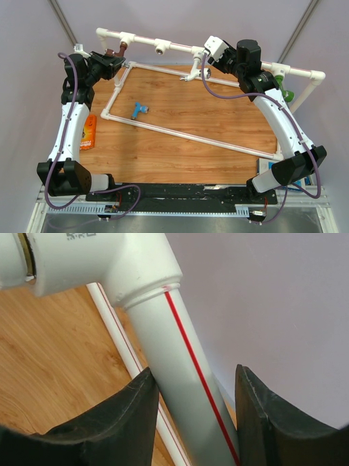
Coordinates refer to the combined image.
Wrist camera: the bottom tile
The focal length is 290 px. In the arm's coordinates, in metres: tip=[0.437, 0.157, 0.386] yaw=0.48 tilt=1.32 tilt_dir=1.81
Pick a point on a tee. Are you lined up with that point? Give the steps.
Tee: pixel (86, 238)
Spot straight below the gripper: (17, 418)
Offset right in the picture ≈ -0.066 m (measured in the arm's xy plane; from this camera angle, the point appears right of the landing spot)
Offset up in the picture ≈ 0.031 m
Picture right, in the arm's axes = (cos(yaw), sin(yaw)) = (cos(0.48), sin(0.48)) = (0.887, 0.462)
Picture up, in the arm's axes = (-sin(yaw), cos(yaw)) = (-0.462, 0.887)
Move = offset right × picture right + offset up × picture up = -0.066 × (0.887, 0.462) + 0.031 × (-0.462, 0.887) = (-0.073, -0.003) m
Target = tip + move = (0.437, 0.157) + (-0.073, -0.003) = (0.364, 0.154) m
Length of the move = √((-0.073)² + (-0.003)²) = 0.073 m
Lined up (within 0.02 m)? 0.073 ≥ 0.02, so no
